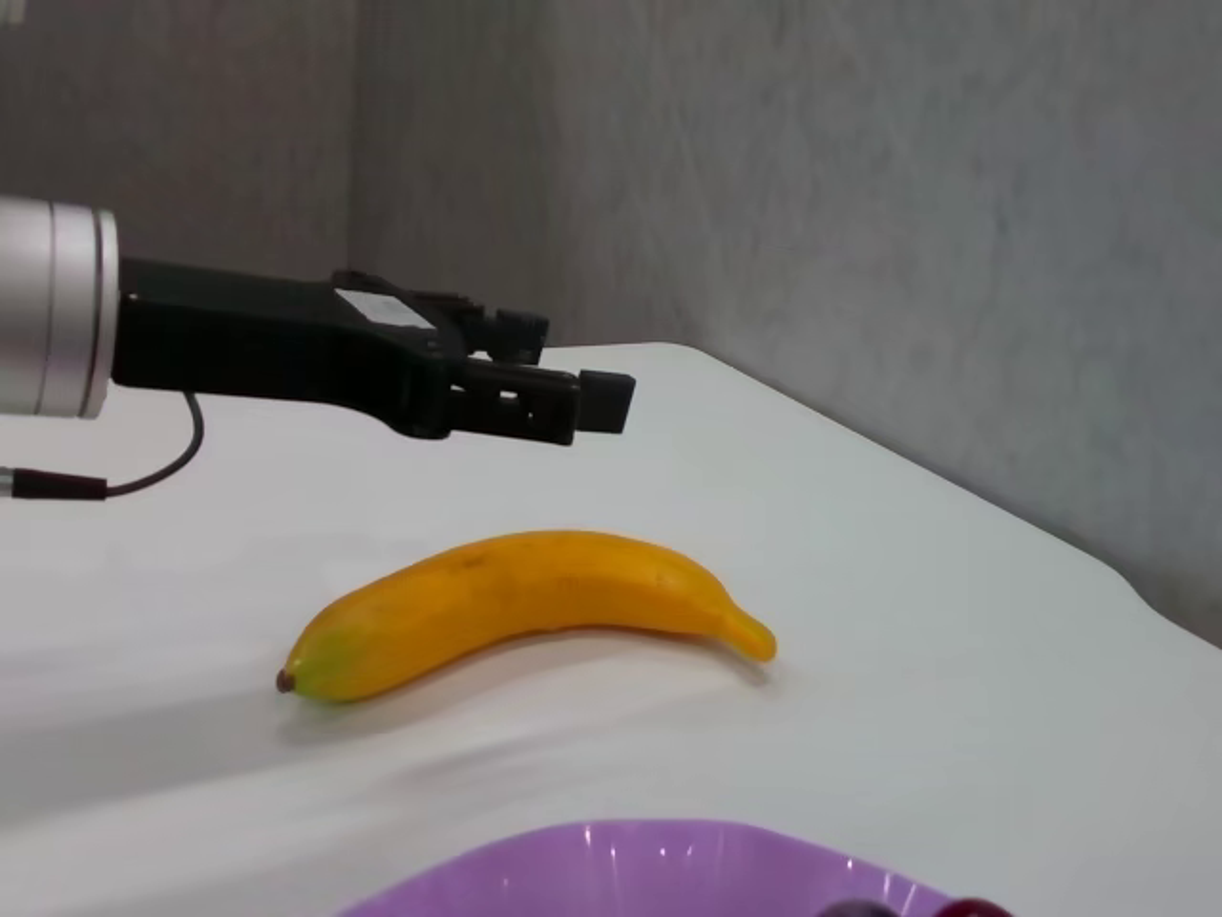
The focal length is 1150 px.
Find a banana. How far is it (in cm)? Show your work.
Position in the image: (482, 593)
Edges: (306, 629), (724, 588)
Span in pixels = √((724 - 306)² + (629 - 588)²) = 420 px
Actual span ≈ 17.7 cm
Distance from the camera = focal length · actual span / span in pixels = 1150 · 17.7 / 420 = 48.5 cm
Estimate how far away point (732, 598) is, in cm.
55.5
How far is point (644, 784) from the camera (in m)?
0.412
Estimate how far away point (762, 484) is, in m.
0.690
